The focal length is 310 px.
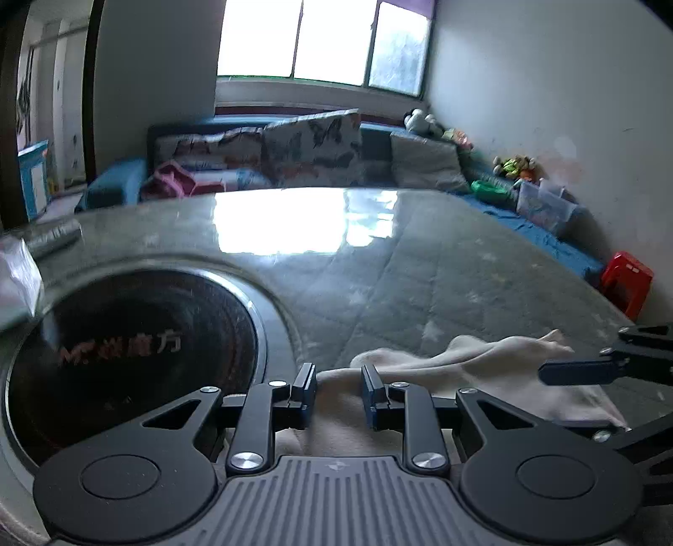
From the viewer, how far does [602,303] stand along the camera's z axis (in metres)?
0.352

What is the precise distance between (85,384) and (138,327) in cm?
6.8

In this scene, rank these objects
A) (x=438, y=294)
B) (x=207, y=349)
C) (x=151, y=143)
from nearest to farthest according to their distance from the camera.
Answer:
(x=207, y=349), (x=438, y=294), (x=151, y=143)

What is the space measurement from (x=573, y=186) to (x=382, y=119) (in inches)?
62.06

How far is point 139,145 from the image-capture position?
1.369 metres

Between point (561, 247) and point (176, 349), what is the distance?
185.0 cm

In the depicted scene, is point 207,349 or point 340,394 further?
point 207,349

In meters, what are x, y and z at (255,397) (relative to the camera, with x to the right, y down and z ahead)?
(-0.027, 0.033, 0.095)

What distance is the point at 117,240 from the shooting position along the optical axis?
32.2 centimetres

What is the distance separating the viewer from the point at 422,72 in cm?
243.4

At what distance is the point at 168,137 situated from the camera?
4.333 ft

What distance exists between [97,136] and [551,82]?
2910 mm

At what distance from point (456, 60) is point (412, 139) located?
3.924ft

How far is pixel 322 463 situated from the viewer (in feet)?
0.208

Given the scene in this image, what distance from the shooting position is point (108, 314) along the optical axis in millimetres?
218

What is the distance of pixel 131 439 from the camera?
2.31 inches

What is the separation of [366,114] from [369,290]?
8.042ft

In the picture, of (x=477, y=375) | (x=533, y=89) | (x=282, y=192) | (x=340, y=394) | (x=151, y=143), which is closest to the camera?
(x=340, y=394)

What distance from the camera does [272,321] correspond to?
0.243m

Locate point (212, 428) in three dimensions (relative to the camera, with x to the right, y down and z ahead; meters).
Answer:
(-0.037, 0.039, 0.080)

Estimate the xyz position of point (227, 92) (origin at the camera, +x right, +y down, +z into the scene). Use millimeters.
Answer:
(-845, -1536, 1900)

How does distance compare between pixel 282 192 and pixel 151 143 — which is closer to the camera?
pixel 282 192

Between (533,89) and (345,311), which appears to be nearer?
(345,311)
